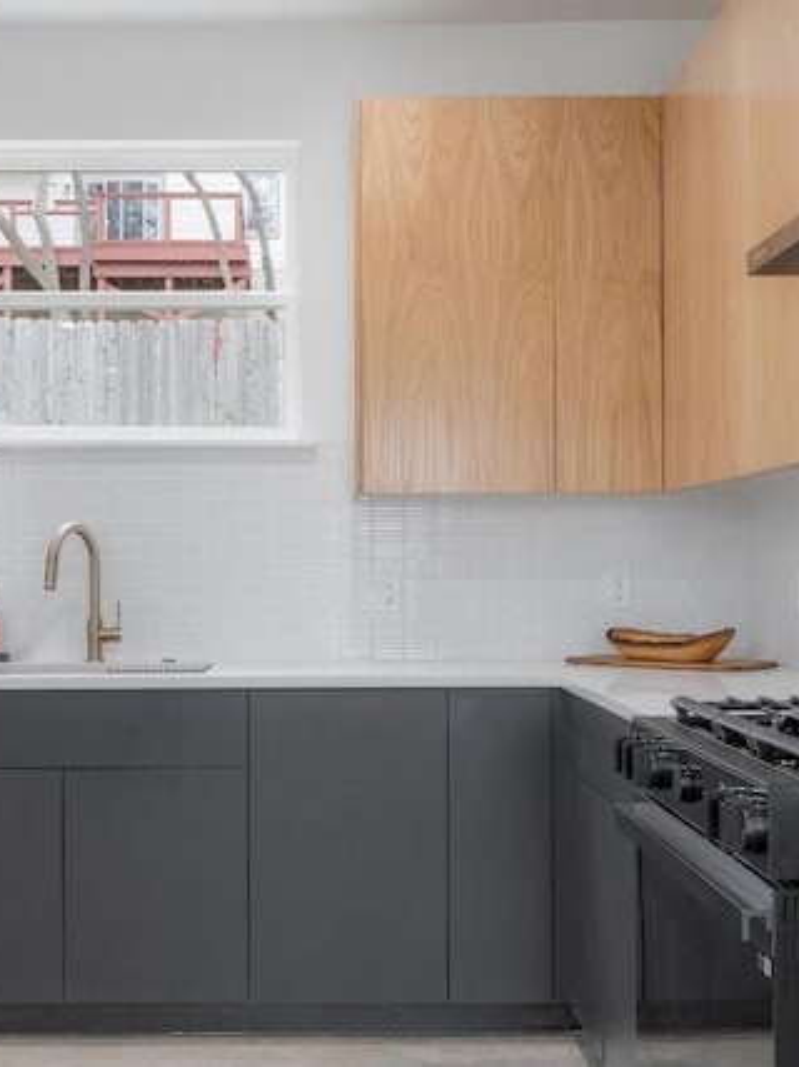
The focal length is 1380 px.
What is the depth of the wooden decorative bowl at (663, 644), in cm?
352.5
